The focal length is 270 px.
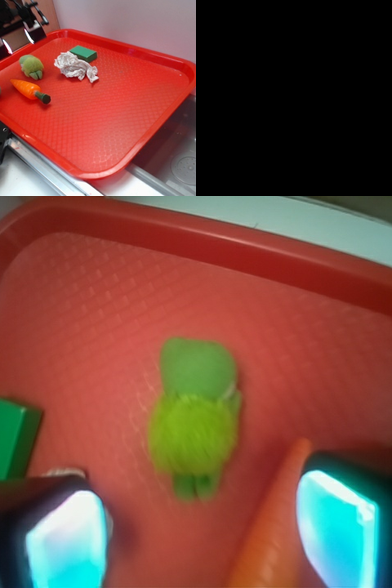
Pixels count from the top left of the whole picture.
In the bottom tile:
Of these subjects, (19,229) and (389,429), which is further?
(19,229)

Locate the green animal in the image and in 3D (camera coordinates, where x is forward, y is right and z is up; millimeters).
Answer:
(194, 425), at (114, -1, -14)

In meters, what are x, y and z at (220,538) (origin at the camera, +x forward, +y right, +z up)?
(0.134, 0.013, -0.075)

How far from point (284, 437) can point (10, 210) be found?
227mm

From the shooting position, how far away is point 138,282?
156mm

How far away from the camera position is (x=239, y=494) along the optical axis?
136mm

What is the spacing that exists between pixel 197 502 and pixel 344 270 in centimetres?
13.9

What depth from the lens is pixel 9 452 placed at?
141mm

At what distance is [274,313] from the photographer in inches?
5.66

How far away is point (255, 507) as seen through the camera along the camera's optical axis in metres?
0.134

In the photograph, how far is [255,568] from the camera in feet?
0.379

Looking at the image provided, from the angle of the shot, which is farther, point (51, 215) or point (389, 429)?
point (51, 215)

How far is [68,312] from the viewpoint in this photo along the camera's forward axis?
15.9 centimetres

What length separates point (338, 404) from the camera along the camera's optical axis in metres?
0.135

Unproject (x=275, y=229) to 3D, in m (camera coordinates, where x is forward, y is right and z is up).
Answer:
(0.153, 0.046, 0.095)

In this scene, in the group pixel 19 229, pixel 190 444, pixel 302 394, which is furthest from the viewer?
pixel 19 229

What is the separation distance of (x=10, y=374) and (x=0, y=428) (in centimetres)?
3.5

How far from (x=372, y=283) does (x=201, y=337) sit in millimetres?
91
